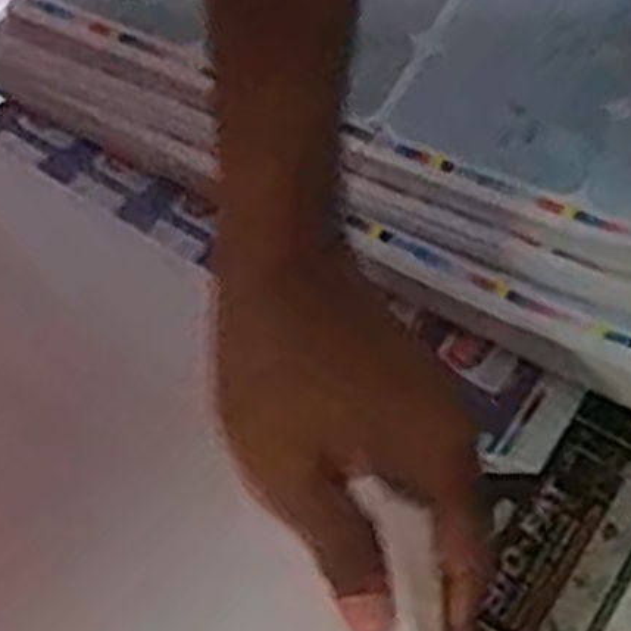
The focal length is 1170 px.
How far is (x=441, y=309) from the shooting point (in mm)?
512

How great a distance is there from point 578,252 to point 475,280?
0.05 m

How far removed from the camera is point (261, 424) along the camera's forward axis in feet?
1.24

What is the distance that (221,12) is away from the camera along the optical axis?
0.39m

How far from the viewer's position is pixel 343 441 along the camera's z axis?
0.36 metres

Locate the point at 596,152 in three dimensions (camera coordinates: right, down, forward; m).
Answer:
(0.126, -0.073, 0.517)

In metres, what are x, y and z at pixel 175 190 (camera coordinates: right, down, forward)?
(-0.067, -0.061, 0.568)

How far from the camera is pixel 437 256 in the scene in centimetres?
51.2

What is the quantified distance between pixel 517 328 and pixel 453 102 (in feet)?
0.37

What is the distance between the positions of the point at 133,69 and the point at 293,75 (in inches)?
7.80

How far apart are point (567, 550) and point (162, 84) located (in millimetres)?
282

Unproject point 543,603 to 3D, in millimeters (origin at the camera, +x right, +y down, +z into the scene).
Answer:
(89, 111, 456)

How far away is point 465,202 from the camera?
511mm

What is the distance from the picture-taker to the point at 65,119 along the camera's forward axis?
586 mm

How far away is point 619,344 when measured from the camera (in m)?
0.48

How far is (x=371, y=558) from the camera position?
14.69 inches

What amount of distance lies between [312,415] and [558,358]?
166 mm

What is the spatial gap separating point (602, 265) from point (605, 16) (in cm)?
14.7
